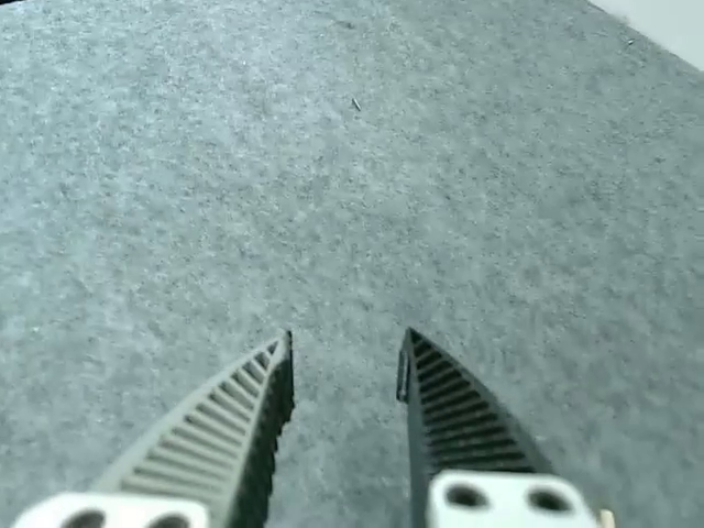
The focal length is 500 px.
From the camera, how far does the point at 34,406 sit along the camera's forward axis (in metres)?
0.176

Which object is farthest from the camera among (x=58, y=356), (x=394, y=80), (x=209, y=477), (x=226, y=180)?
(x=394, y=80)

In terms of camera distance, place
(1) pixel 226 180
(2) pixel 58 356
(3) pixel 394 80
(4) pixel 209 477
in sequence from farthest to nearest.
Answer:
(3) pixel 394 80 → (1) pixel 226 180 → (2) pixel 58 356 → (4) pixel 209 477

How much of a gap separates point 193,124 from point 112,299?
0.097m

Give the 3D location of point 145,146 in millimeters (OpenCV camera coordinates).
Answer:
(-98, -57, 237)

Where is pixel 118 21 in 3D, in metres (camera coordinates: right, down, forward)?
(-0.131, -0.138, 0.281)

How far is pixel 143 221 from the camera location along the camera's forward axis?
0.715 feet

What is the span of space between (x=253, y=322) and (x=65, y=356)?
7.0 centimetres

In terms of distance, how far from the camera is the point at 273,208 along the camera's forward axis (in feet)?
0.757

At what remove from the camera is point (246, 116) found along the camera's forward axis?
0.843 ft

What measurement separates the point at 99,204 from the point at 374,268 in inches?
4.93

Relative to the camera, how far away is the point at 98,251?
0.687 ft

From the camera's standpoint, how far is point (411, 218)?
0.798 feet

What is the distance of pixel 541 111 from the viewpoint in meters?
0.296

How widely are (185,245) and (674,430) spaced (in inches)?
8.72

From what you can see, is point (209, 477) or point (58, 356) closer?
point (209, 477)

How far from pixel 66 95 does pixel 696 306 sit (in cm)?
32.6

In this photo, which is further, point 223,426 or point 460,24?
point 460,24

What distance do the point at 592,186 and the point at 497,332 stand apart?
0.110 meters

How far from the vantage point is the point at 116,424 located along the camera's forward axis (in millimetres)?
178

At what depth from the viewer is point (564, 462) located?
0.643 ft

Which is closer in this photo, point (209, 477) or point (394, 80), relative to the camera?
point (209, 477)

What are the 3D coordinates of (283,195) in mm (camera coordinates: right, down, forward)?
(-32, -34, 236)
